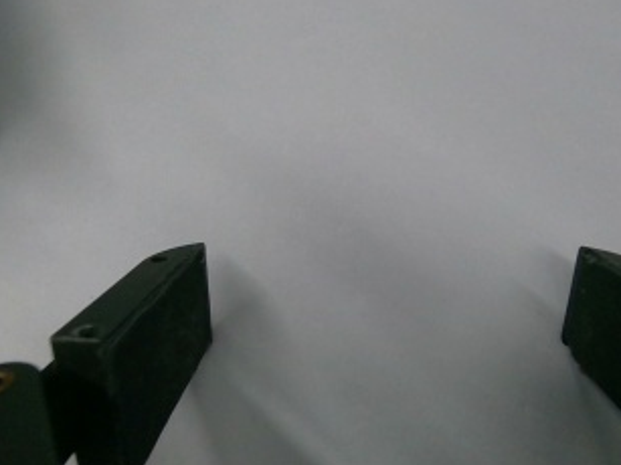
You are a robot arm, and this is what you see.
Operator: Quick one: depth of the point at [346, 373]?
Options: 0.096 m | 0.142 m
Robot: 0.096 m
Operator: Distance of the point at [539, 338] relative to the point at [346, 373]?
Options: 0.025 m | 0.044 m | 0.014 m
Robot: 0.044 m
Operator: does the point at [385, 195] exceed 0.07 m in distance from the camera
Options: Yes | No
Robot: Yes
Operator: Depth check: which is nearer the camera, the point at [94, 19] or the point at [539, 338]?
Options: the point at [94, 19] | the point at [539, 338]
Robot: the point at [539, 338]
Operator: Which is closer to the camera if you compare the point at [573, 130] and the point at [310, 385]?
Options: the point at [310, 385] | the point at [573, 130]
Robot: the point at [310, 385]
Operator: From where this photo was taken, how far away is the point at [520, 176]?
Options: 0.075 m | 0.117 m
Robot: 0.117 m
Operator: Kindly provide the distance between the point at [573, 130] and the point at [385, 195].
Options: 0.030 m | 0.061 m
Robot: 0.061 m
